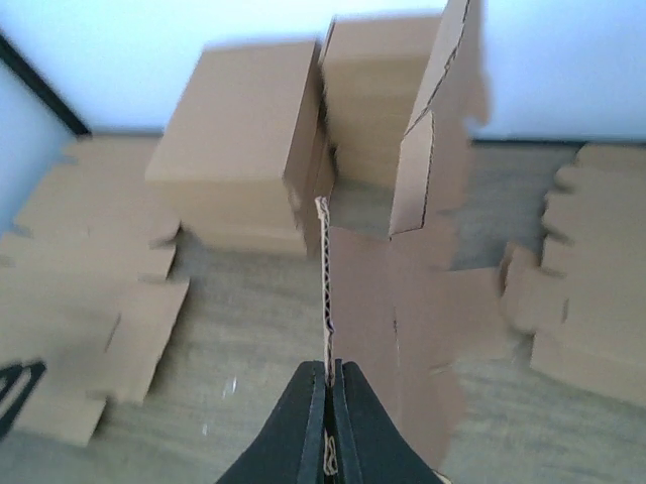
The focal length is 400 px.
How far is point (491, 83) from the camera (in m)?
0.59
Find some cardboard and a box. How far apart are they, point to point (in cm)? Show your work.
Cardboard: at (581, 307), depth: about 48.3 cm
Box: at (236, 155), depth: about 47.2 cm
Offset across the image: about 46.2 cm
Depth offset = 48.3 - 47.2 = 1.1 cm
Distance = sqrt(offset across the image^2 + depth offset^2) = sqrt(46.2^2 + 1.1^2) = 46.2 cm
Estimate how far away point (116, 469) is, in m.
0.50
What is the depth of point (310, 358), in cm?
52.2
